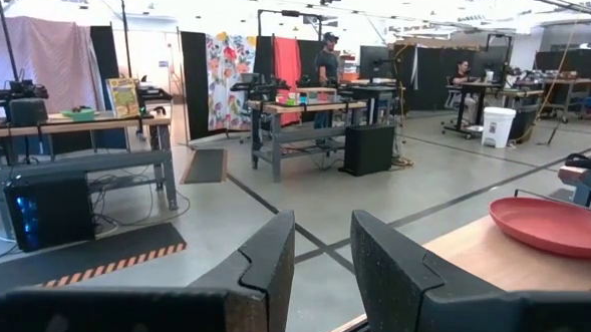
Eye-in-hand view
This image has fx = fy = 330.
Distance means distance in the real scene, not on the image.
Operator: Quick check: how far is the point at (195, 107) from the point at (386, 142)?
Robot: 3.02 m.
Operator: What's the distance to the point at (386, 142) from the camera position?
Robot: 3.99 m.
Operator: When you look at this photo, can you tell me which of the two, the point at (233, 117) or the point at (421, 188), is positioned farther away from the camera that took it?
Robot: The point at (233, 117).
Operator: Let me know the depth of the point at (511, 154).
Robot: 4.74 m.
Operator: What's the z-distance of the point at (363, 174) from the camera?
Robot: 3.94 m.
